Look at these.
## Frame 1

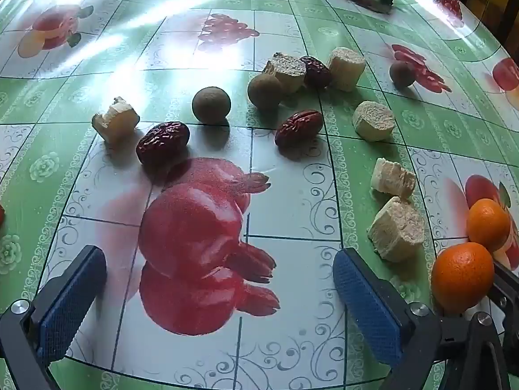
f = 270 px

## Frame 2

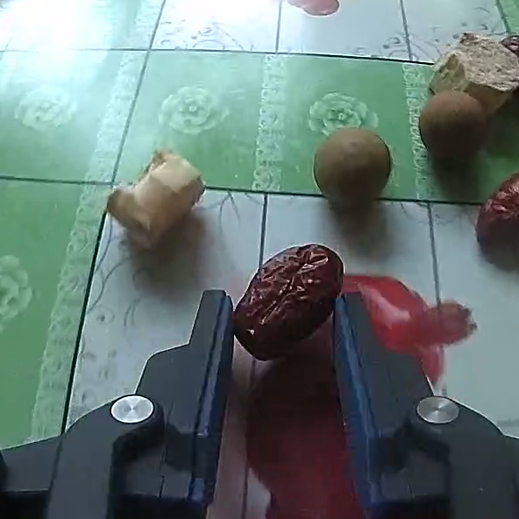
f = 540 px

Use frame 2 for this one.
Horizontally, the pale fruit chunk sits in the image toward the left.
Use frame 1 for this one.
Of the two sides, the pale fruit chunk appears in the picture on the right.
